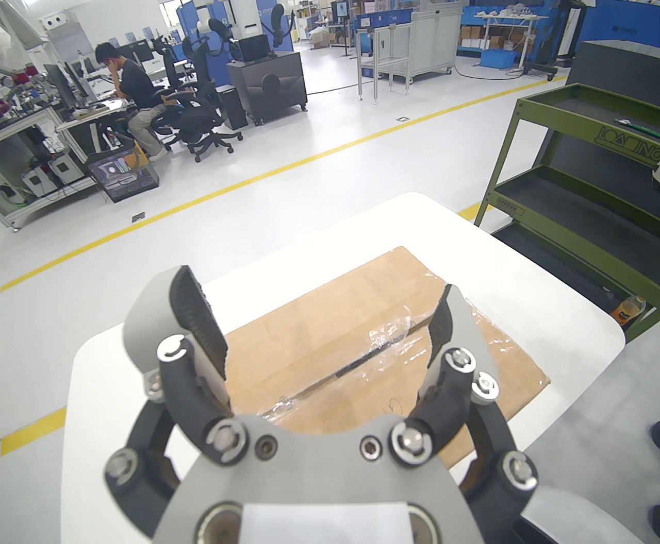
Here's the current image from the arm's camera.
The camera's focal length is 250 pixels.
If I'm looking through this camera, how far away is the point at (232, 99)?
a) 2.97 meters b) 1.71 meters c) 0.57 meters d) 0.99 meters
a
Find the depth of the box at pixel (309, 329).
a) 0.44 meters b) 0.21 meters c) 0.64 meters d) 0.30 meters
d
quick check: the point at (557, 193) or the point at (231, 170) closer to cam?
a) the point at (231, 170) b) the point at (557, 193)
b
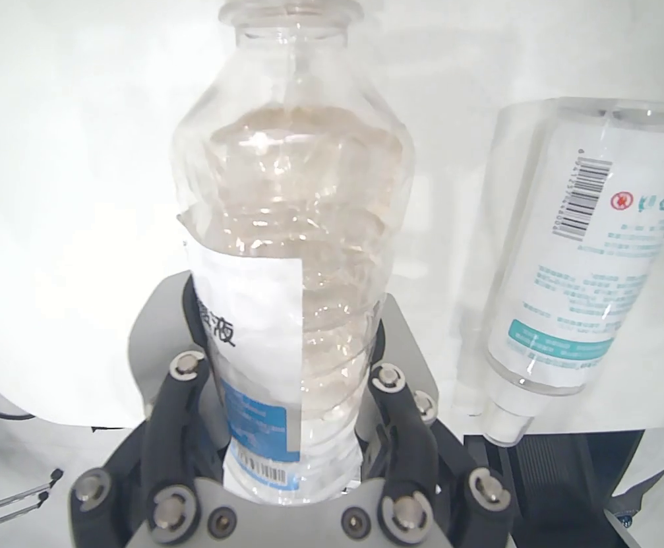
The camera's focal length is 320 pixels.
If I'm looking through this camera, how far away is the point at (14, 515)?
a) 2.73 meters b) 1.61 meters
b
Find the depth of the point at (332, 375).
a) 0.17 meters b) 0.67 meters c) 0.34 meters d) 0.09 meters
d
